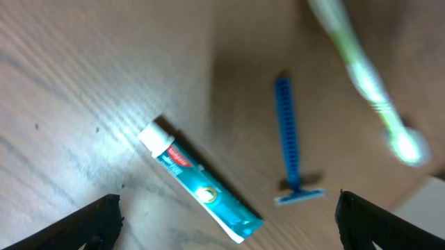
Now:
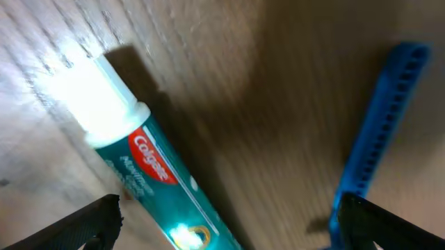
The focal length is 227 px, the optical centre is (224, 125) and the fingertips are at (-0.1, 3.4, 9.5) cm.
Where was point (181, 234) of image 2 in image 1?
[200, 192]
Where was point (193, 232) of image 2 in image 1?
[205, 190]
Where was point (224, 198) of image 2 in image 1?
[223, 175]
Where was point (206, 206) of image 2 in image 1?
[211, 178]
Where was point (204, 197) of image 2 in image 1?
[209, 174]
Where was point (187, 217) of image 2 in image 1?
[201, 183]
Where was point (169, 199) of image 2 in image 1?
[190, 174]
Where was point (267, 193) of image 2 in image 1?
[245, 169]
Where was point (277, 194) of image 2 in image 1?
[251, 169]
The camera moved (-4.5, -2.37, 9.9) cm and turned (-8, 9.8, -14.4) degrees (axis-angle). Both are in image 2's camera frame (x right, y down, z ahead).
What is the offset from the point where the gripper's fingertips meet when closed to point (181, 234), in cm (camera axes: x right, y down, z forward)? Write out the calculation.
Match in image 1: (200, 192)
Lens distortion: small
With the camera's turn undone = (200, 192) rotated by (8, -9.8, 14.4) degrees = (149, 148)
Shift in y = 148 − 234 = -86 px
Pixels from centre = 148 − 125 = 23 px
Depth = (focal length × move down − pixels from centre × move ahead) ÷ shift = (227 × (-2.37) − 23 × 9.9) ÷ (-86) = (-537.99 − 227.7) ÷ (-86) = -765.69 ÷ (-86) = 8.9 cm
Right of the camera = (x − centre x) × depth ÷ focal length = (181 − 224) × 8.9 ÷ 227 = -1.7 cm
Down from the camera = (y − centre y) × depth ÷ focal length = (234 − 125) × 8.9 ÷ 227 = 4.3 cm
From the fingertips = (right, down, depth) − fingertips = (-1.7, 4.3, 8.9) − (-0.1, 3.4, 9.5) = (-1.6, 0.9, -0.6) cm
Between the fingers? yes
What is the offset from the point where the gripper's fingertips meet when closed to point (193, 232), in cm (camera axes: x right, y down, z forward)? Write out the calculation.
Match in image 1: (205, 190)
Lens distortion: small
With the camera's turn undone = (205, 190) rotated by (8, -9.8, 14.4) degrees = (154, 147)
Shift in y = 147 − 232 = -85 px
Pixels from centre = 147 − 125 = 22 px
Depth = (focal length × move down − pixels from centre × move ahead) ÷ shift = (227 × (-2.37) − 22 × 9.9) ÷ (-85) = (-537.99 − 217.8) ÷ (-85) = -755.79 ÷ (-85) = 8.9 cm
Right of the camera = (x − centre x) × depth ÷ focal length = (193 − 224) × 8.9 ÷ 227 = -1.2 cm
Down from the camera = (y − centre y) × depth ÷ focal length = (232 − 125) × 8.9 ÷ 227 = 4.2 cm
From the fingertips = (right, down, depth) − fingertips = (-1.2, 4.2, 8.9) − (-0.1, 3.4, 9.5) = (-1.1, 0.8, -0.6) cm
Between the fingers? yes
